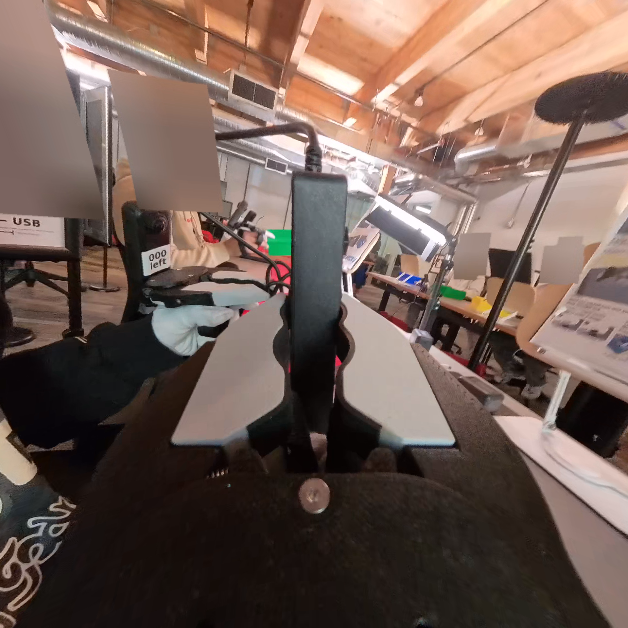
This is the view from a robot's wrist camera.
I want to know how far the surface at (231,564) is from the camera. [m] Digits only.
0.042
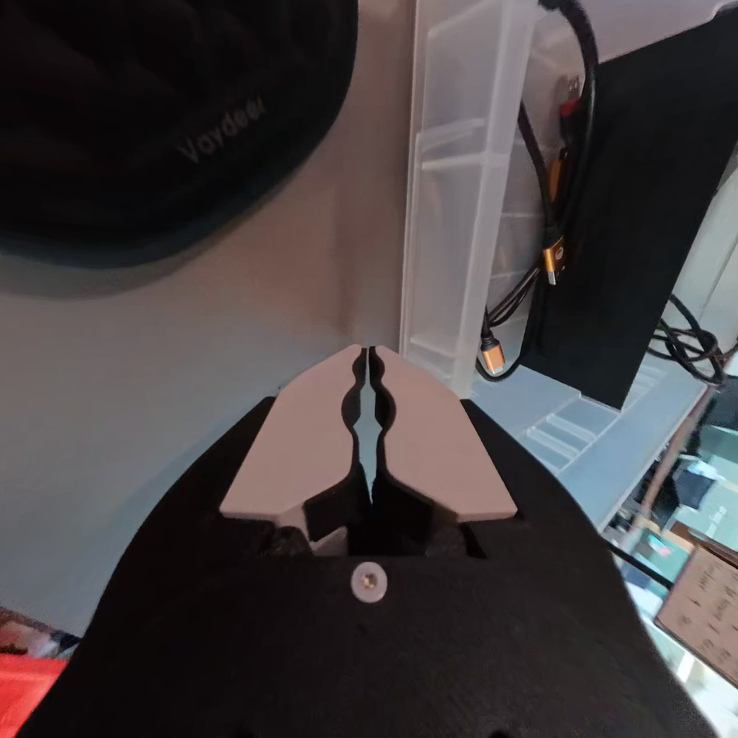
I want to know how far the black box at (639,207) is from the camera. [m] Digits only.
0.168
